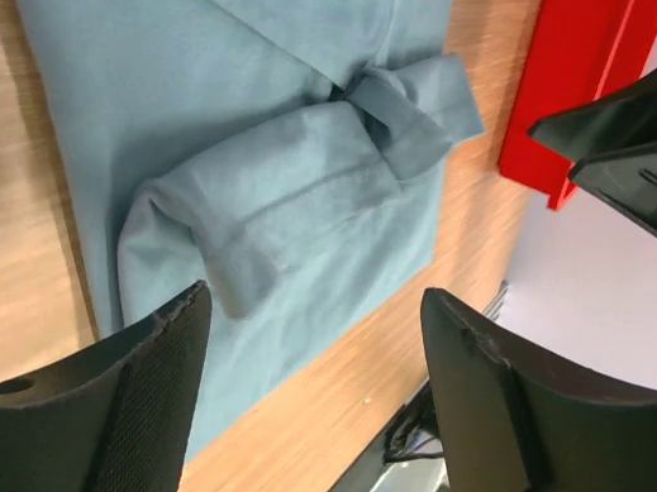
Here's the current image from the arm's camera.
What's the z-distance of point x=91, y=299 from the camera?
187mm
distance camera point x=546, y=291
862mm
distance point x=546, y=291 and point x=600, y=10
538mm
